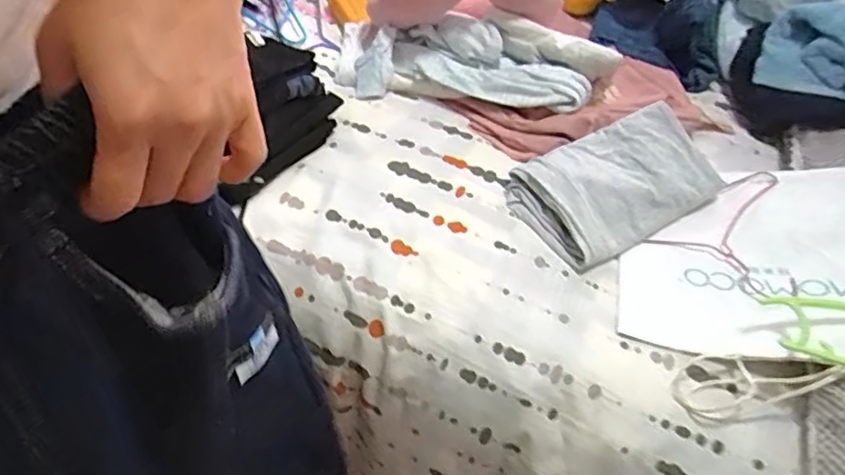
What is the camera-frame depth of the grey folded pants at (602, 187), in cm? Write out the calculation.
Edges: (532, 230), (689, 137)
Physical size across the view: about 23.7 cm
Size in the image = sqrt((689 - 532)^2 + (230 - 137)^2) = 182 px
Focal length: about 620 px
Distance = focal length * physical size / size in the image = 620 * 23.7 / 182 = 80.7 cm
